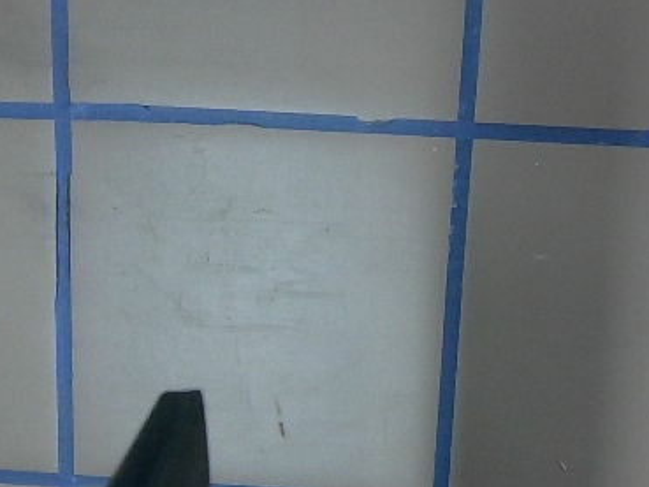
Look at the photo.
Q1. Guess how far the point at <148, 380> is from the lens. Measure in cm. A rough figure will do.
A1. 52cm

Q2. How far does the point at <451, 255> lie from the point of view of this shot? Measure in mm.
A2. 487mm

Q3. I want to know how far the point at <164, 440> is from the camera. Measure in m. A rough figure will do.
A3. 0.13m

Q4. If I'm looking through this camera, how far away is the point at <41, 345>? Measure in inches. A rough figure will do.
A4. 20in

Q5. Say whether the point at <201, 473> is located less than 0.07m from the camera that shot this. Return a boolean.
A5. false

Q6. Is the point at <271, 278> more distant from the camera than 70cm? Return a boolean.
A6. false

